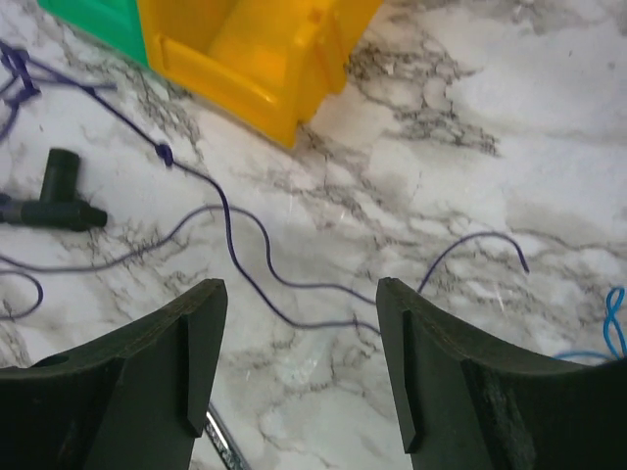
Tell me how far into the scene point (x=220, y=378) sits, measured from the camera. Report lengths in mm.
About 259mm from the camera.
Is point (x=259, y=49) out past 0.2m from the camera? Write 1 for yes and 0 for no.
1
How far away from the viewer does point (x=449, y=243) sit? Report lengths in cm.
That's 23.5cm.
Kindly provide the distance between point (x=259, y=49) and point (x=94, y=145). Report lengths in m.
Just about 0.153m.
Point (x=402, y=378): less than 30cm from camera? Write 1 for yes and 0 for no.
1
